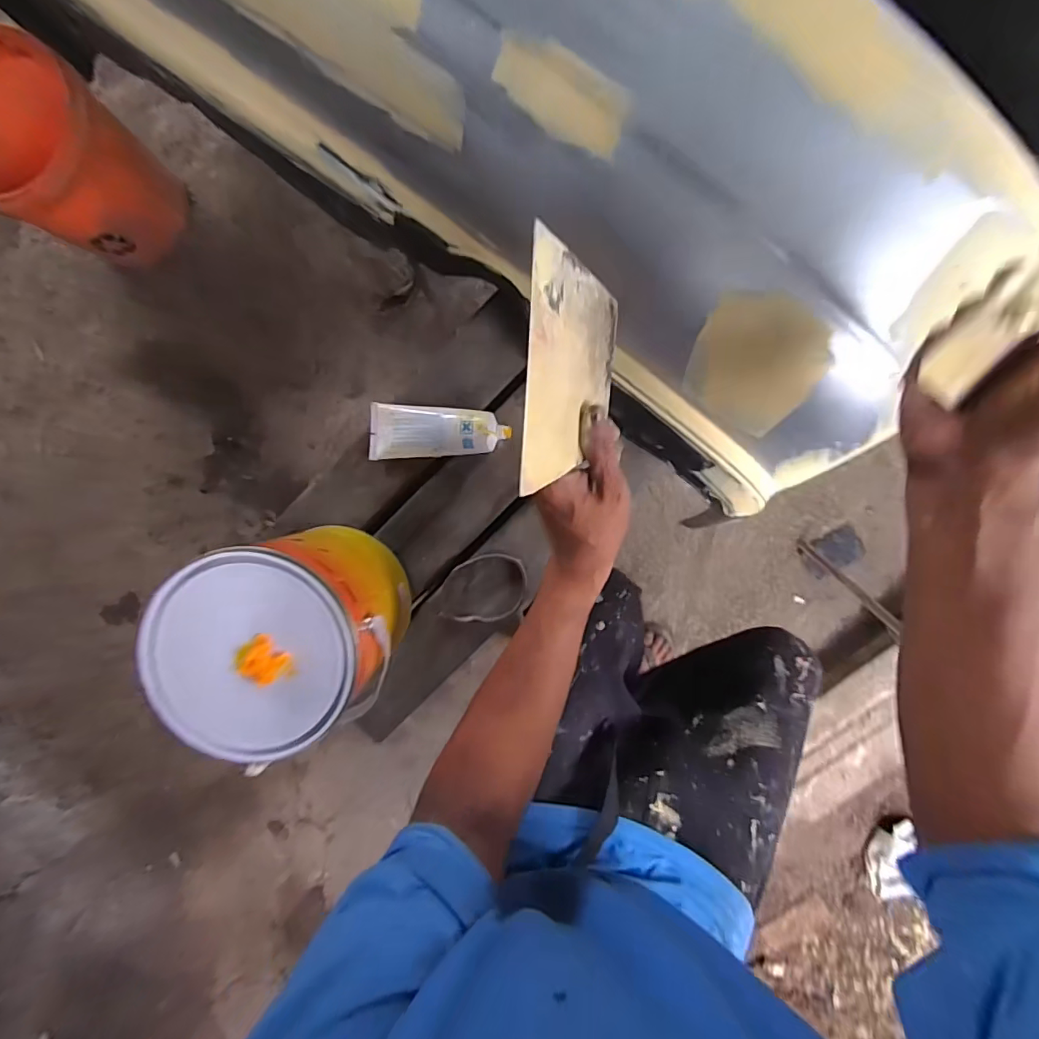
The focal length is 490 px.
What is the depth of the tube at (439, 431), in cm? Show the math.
Opposite edges: (369, 429), (511, 437)
True size ≈ 13.9 cm
Apparent size = √((511 − 369)² + (437 − 429)²) = 142 px
Depth = focal length × true size ÷ apparent size = 490 × 13.9 ÷ 142 = 48.0 cm
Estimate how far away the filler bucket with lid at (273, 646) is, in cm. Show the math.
Opposite edges: (137, 632), (405, 632)
True size ≈ 22.9 cm
Apparent size = 405 − 137 = 268 px
Depth = focal length × true size ÷ apparent size = 490 × 22.9 ÷ 268 = 41.9 cm
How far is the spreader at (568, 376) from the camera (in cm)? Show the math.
Opposite edges: (540, 220), (524, 497)
True size ≈ 17.1 cm
Apparent size = √((540 − 524)² + (497 − 220)²) = 277 px
Depth = focal length × true size ÷ apparent size = 490 × 17.1 ÷ 277 = 30.2 cm
